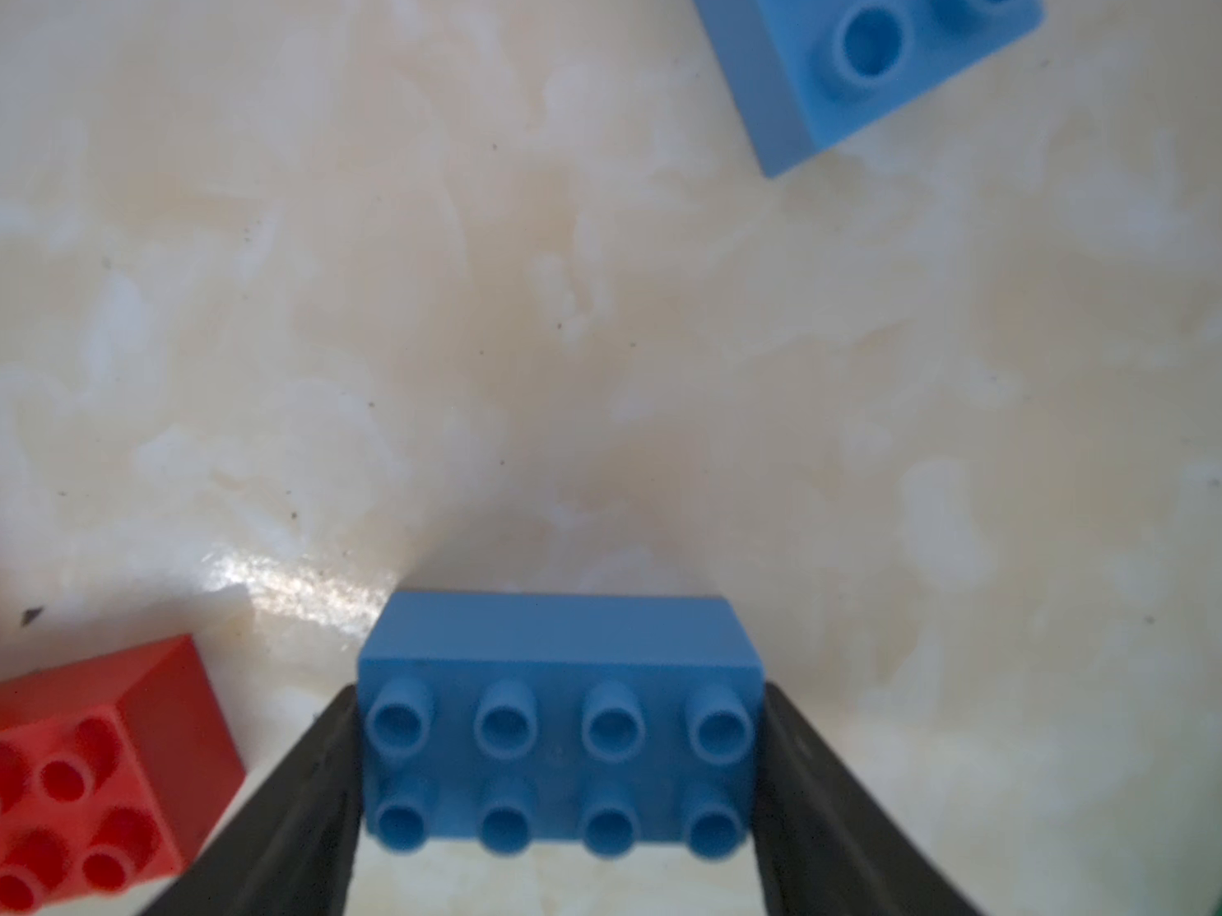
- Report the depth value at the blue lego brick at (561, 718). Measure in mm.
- 85mm.
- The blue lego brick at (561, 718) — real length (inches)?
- 2.3in.
